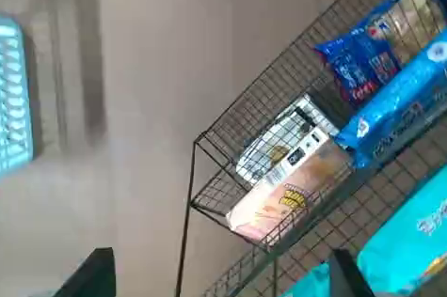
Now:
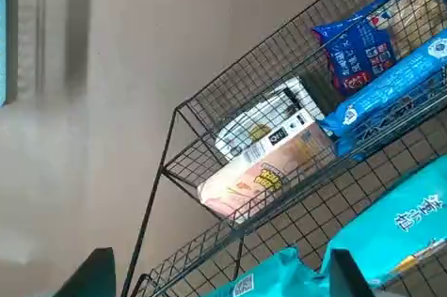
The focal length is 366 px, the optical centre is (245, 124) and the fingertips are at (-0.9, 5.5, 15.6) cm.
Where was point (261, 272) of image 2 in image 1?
[298, 290]
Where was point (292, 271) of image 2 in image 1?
[327, 286]
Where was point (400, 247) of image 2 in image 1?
[426, 251]
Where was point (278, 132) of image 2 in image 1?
[295, 152]
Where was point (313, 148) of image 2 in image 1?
[332, 164]
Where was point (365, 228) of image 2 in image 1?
[390, 237]
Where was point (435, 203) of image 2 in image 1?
out of view
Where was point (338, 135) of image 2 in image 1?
[353, 149]
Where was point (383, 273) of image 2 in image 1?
[414, 278]
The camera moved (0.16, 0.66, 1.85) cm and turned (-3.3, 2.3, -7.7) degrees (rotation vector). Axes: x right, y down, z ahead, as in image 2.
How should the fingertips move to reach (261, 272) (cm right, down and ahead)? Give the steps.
Match in image 1: (298, 290)
Lens distortion: small
Corrected for the turn = (298, 290) rotated by (3.3, -2.3, 7.7) degrees = (261, 269)
Disparity in y = 269 − 272 = -3 px, too small to triangulate
Depth by eye ≈ 24.3 cm
Right of the camera = (x − centre x) × depth ÷ focal length = (261 − 245) × 24.3 ÷ 366 = 1.1 cm
Down from the camera = (y − centre y) × depth ÷ focal length = (272 − 124) × 24.3 ÷ 366 = 9.8 cm
Offset = (right, down, depth) − fingertips = (1.1, 9.8, 24.3) − (-0.9, 5.5, 15.6) = (2.0, 4.3, 8.7) cm
Between the fingers? no
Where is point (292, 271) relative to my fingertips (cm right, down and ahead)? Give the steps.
Match in image 1: (327, 286)
Lens distortion: small
Corrected for the turn = (327, 286) rotated by (3.3, -2.3, 7.7) degrees = (290, 269)
Disparity in x = 290 − 292 = -2 px, too small to triangulate
Depth by eye ≈ 23.3 cm
Right of the camera = (x − centre x) × depth ÷ focal length = (292 − 245) × 23.3 ÷ 366 = 3.0 cm
Down from the camera = (y − centre y) × depth ÷ focal length = (271 − 124) × 23.3 ÷ 366 = 9.4 cm
Offset = (right, down, depth) − fingertips = (3.0, 9.4, 23.3) − (-0.9, 5.5, 15.6) = (3.9, 3.9, 7.7) cm
Between the fingers? no
